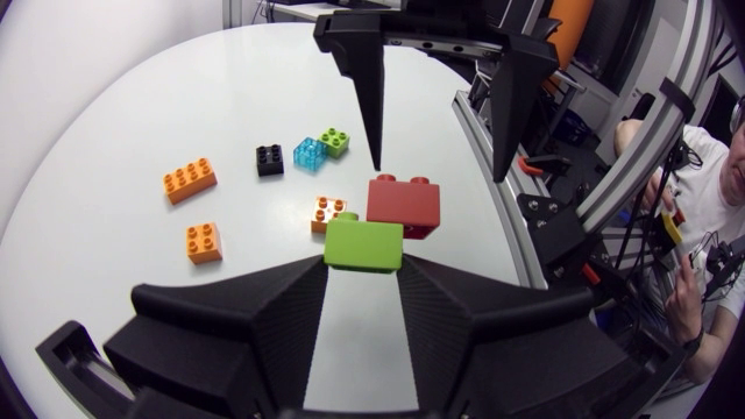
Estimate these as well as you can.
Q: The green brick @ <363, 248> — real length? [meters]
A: 0.032 m
